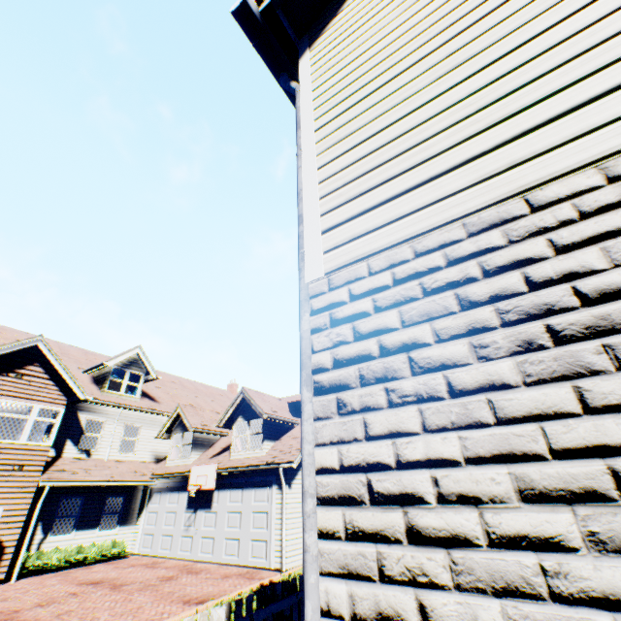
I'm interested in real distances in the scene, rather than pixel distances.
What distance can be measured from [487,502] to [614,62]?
6.44ft

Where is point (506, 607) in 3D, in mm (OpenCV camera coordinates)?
(577, 873, 911)

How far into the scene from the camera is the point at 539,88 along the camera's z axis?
1.57 meters

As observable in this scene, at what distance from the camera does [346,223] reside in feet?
6.43

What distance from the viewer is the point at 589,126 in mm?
1351

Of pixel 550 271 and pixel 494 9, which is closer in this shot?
pixel 550 271

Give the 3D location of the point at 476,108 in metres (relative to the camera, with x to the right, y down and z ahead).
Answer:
(0.94, -1.14, 1.75)

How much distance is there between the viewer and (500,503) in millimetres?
1014

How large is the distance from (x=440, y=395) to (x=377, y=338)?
1.26ft

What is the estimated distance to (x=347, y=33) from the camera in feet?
10.0

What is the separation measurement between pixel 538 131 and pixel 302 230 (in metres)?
1.41

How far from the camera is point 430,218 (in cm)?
162

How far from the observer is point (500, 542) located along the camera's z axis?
0.98 m

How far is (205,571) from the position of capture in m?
11.8

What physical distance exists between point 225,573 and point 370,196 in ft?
47.0

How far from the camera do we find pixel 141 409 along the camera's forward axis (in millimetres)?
17969

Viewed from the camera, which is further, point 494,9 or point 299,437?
point 299,437

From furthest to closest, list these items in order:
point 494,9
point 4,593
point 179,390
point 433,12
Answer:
1. point 179,390
2. point 4,593
3. point 433,12
4. point 494,9

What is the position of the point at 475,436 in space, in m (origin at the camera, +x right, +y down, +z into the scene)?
(0.60, 0.46, 1.12)

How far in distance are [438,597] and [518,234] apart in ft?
4.54

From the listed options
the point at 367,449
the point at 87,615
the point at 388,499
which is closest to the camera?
the point at 388,499

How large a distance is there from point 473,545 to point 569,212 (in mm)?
1291

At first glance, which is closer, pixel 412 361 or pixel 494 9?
pixel 412 361
